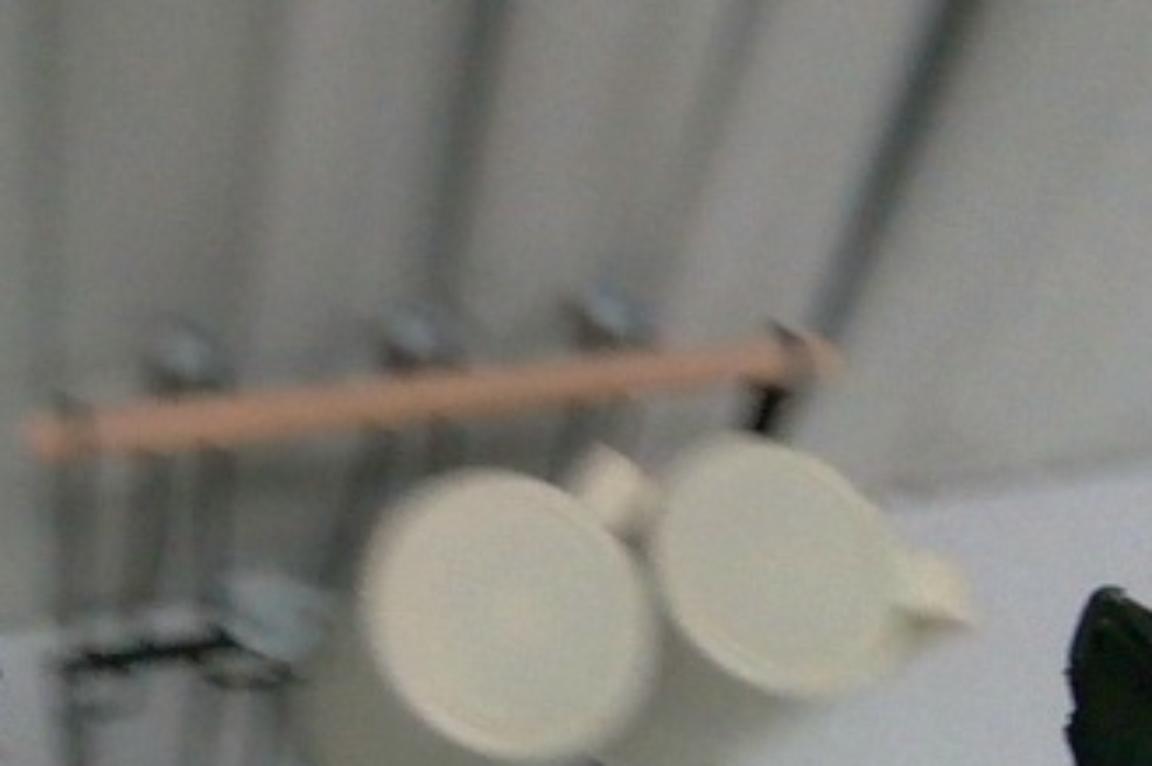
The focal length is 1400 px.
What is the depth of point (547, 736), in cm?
33.8
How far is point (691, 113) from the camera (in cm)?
44.6
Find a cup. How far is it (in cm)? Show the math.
Pixel: (488, 659)
Edge pixels: (354, 601), (621, 725)
Size in the image = √((621 − 354)² + (725 − 601)²) = 294 px
True size ≈ 7.2 cm
Depth = focal length × true size / size in the image = 1400 × 7.2 / 294 = 34.3 cm
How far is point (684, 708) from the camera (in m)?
0.389
